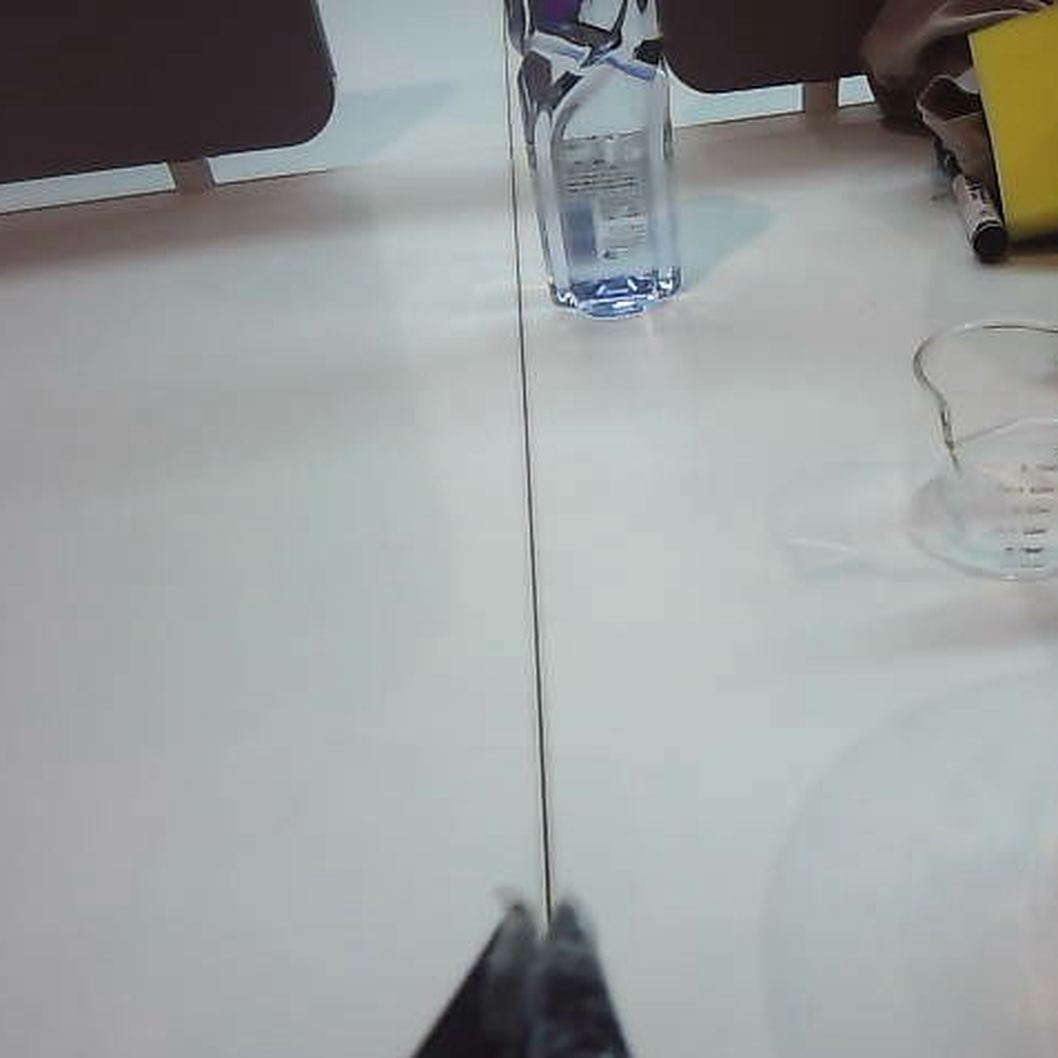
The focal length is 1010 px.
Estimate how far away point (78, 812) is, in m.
0.257
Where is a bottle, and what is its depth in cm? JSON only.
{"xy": [591, 67], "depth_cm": 39.2}
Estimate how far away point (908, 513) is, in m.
0.323
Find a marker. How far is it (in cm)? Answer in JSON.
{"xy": [979, 216], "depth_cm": 46.9}
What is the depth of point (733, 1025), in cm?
20.0
